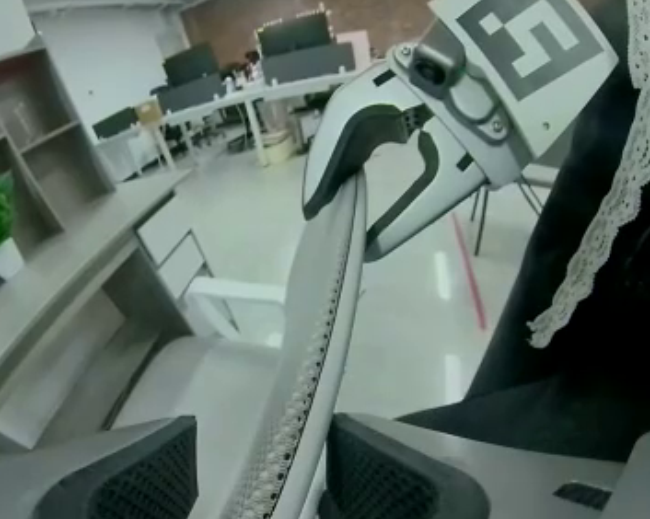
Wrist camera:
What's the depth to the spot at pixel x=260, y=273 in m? ~1.49 metres.
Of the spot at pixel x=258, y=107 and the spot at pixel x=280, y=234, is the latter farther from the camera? No.
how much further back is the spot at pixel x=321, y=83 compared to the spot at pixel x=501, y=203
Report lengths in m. ~0.45 metres.
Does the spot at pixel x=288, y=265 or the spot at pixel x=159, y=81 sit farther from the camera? The spot at pixel x=159, y=81.
